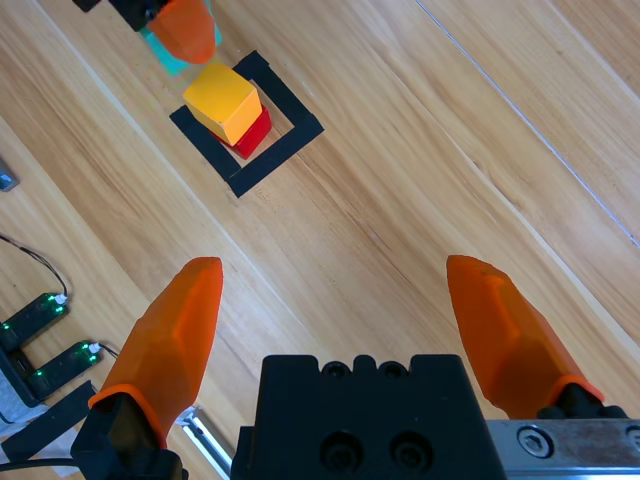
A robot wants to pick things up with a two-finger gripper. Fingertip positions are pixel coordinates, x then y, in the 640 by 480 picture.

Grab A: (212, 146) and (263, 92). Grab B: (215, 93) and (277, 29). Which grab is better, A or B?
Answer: A

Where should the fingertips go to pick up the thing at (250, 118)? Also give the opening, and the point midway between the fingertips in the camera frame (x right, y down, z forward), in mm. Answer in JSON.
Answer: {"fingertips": [[188, 147], [269, 78]], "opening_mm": 85, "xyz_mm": [-72, -108, 311]}

